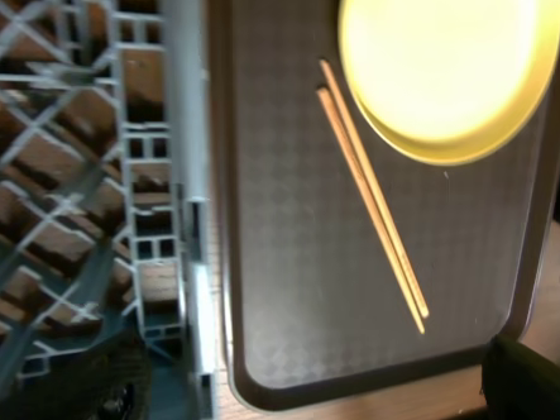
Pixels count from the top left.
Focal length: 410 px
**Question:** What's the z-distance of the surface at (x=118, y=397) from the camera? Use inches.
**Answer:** 3.5

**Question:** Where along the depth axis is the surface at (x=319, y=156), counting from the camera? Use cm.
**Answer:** 30.0

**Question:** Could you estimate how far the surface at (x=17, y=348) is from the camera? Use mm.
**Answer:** 268

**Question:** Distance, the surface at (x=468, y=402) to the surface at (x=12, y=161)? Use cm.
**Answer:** 46.0

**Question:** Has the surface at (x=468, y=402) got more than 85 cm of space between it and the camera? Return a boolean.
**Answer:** False

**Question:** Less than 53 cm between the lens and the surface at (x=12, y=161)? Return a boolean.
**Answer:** True

